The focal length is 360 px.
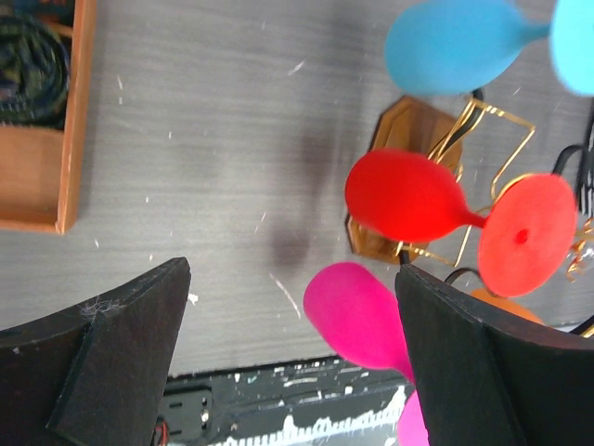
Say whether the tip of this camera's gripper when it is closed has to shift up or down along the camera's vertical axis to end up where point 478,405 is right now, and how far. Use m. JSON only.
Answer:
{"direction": "down", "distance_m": 0.024}

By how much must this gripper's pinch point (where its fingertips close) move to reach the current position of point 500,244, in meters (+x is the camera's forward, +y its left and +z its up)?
(0.057, -0.118, 0.006)

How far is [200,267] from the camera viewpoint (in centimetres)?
42.6

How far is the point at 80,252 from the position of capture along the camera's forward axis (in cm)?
37.8

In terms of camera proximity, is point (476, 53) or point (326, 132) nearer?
point (476, 53)

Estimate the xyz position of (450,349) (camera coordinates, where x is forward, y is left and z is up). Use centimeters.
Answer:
(9.7, -4.1, -3.4)

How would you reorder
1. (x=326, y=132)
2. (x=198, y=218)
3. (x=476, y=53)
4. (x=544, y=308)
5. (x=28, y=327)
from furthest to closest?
1. (x=544, y=308)
2. (x=326, y=132)
3. (x=198, y=218)
4. (x=476, y=53)
5. (x=28, y=327)

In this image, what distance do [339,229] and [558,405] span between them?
1.374 ft

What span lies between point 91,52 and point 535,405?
1.353ft

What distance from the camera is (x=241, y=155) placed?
0.413 m

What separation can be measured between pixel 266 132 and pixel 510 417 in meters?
0.383

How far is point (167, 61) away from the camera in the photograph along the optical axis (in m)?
0.367

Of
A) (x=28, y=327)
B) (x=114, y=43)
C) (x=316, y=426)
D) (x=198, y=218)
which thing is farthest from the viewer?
(x=316, y=426)

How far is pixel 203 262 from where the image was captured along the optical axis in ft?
1.398

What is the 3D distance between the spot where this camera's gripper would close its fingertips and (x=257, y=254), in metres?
0.302

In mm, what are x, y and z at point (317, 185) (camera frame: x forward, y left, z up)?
(454, -26, 49)

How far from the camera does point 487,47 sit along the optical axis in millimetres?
249

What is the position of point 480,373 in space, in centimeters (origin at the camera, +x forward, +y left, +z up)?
(8.1, -4.1, -3.3)

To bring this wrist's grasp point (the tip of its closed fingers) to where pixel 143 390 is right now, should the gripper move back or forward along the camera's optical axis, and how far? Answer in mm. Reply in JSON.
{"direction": "back", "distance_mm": 44}

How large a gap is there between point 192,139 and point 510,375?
0.376m

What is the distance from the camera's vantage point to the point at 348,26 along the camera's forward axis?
422 mm

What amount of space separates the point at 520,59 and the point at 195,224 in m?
0.506

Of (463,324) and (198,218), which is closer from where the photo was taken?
(463,324)

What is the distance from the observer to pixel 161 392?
4.79 inches

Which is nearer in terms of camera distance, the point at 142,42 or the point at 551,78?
the point at 142,42

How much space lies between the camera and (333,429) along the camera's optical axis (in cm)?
55.1

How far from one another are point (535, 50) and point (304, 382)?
1.911 feet
